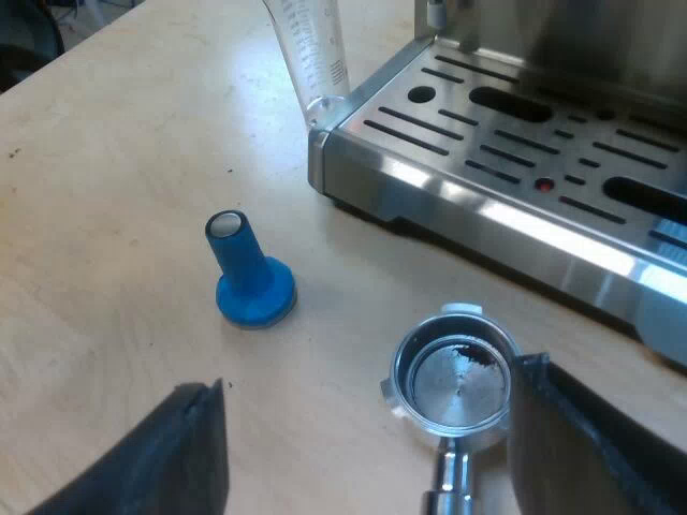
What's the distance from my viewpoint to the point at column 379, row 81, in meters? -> 0.461
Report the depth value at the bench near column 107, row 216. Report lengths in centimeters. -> 50.5
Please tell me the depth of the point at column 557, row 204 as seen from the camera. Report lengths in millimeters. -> 357
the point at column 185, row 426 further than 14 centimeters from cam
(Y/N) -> N
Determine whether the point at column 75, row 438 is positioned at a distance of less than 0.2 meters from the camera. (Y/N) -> N
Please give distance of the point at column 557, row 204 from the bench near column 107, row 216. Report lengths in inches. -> 13.1
